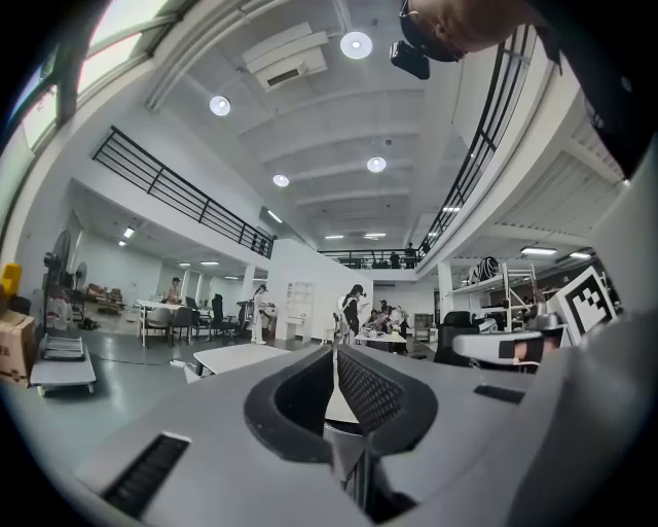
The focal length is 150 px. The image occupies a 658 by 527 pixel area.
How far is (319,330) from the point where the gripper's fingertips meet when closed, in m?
4.934

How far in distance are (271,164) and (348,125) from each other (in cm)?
311.1

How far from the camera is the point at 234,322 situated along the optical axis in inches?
139.56

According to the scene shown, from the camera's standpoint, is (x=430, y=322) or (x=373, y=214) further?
(x=373, y=214)

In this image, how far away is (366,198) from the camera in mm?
6336

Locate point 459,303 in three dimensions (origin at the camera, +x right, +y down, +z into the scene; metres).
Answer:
(4.516, 1.325, 4.580)

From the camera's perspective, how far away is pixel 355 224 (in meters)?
8.225

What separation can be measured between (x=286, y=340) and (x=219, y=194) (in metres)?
4.825

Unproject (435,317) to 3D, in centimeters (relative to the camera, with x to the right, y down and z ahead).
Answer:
(413.7, 207.6, 543.3)

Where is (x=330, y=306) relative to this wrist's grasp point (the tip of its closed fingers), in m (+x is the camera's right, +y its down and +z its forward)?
(-0.077, 1.203, 4.650)

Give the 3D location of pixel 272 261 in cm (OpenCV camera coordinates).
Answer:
(-226.9, -15.8, 566.2)

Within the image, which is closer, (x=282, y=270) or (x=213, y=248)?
(x=213, y=248)

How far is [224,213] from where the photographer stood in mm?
4024

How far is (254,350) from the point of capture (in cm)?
113.0

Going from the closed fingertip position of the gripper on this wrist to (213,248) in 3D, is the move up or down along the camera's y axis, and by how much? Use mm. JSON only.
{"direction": "up", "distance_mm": 527}

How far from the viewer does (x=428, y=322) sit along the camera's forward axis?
218.64 inches

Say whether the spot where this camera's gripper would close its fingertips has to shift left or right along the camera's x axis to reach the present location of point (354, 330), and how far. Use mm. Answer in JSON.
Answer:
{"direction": "right", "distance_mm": 312}

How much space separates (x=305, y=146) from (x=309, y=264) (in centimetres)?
398.9

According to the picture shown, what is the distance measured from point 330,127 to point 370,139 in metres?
1.263

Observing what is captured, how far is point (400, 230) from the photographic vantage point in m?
8.080

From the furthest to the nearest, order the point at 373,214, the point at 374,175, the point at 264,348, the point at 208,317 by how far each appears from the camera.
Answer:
the point at 373,214, the point at 374,175, the point at 208,317, the point at 264,348

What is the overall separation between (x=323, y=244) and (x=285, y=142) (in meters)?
6.510

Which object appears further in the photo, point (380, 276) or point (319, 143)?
point (380, 276)

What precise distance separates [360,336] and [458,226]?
2.631m

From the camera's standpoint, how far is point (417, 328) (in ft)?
18.236

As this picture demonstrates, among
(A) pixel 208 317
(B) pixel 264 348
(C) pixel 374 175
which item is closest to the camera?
(B) pixel 264 348

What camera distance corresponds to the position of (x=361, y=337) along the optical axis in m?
2.067
